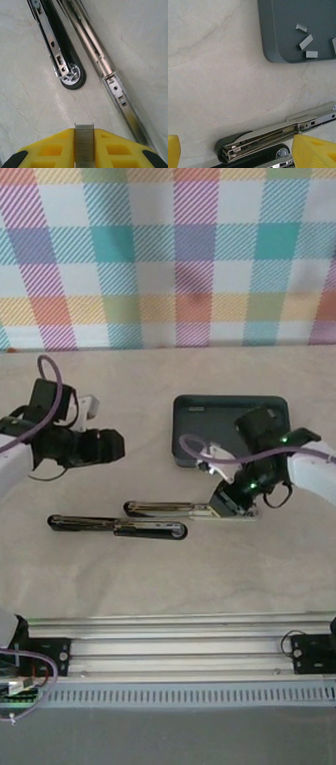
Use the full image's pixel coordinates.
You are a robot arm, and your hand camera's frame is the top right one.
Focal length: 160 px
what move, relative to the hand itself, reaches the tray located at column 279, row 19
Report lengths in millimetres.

76mm to the right, 47mm up and 232mm forward in the gripper frame.

